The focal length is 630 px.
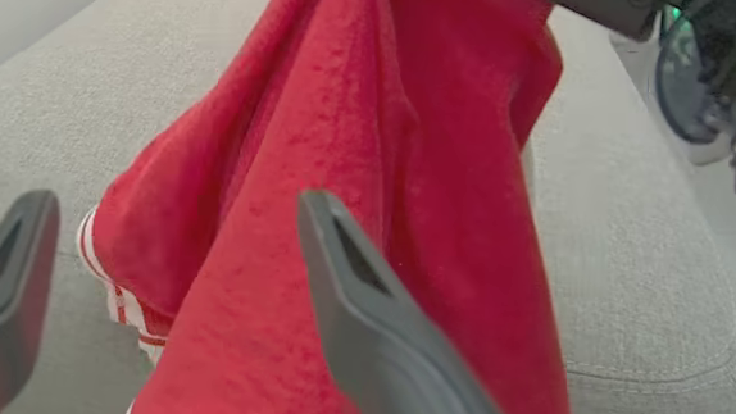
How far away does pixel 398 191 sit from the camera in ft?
0.681

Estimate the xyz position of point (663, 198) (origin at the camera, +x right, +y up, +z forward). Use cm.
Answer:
(16.3, 0.6, 41.1)

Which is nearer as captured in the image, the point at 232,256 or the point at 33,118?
the point at 232,256

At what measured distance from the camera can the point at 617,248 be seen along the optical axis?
36.4 centimetres

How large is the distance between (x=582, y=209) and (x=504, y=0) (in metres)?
0.221

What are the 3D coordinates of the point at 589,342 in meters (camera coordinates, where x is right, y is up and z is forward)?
(0.097, -0.061, 0.325)

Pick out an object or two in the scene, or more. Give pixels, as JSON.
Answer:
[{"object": "cloth", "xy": [360, 203]}]

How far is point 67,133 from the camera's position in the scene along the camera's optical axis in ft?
1.223

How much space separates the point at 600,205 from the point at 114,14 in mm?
423

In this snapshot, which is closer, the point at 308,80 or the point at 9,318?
the point at 9,318

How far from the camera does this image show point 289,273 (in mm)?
186

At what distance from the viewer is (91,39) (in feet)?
1.610

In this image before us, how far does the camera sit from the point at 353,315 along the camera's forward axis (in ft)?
0.261

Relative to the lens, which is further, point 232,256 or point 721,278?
point 721,278

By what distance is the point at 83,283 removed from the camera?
1.032 ft

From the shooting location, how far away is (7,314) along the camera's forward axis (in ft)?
0.239

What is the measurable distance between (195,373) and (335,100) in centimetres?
9.3

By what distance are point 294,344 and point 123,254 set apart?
0.080 m
